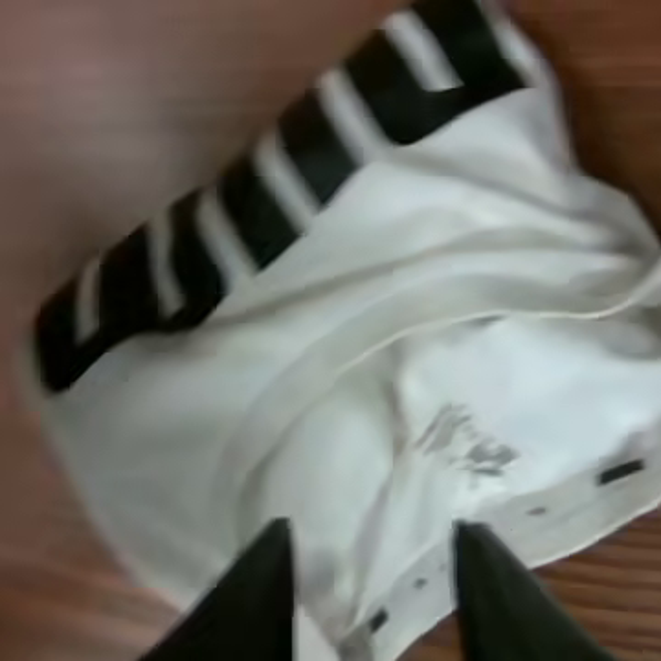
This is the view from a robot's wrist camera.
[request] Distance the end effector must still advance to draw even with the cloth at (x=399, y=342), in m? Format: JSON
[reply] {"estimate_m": 0.094}
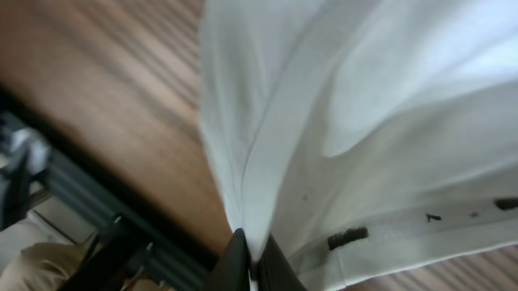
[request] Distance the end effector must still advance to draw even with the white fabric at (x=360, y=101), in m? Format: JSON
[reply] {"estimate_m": 0.074}
